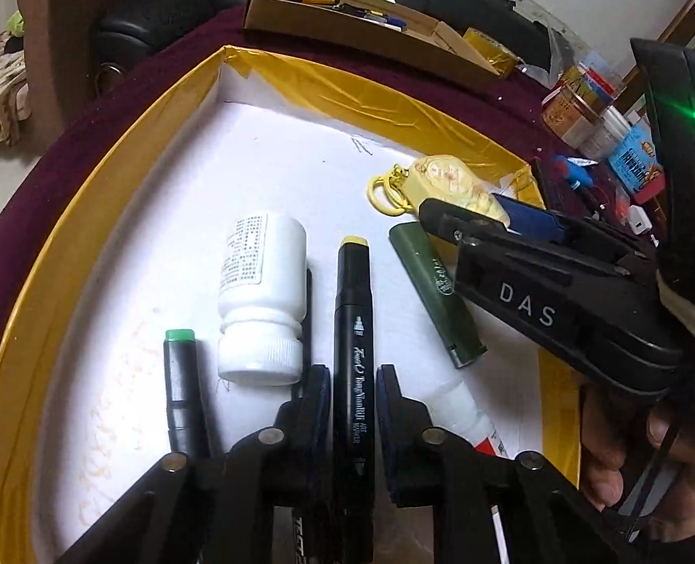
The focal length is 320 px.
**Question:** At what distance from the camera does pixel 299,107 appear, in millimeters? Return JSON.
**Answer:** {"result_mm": 189}

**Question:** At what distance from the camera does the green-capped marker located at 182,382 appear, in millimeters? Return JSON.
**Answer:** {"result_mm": 96}

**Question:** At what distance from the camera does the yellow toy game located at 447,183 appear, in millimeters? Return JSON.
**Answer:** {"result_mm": 167}

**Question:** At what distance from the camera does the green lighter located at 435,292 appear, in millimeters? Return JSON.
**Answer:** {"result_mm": 152}

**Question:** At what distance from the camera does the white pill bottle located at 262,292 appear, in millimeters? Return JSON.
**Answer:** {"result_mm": 104}

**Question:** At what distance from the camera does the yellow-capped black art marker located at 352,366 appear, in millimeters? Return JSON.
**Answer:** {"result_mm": 117}

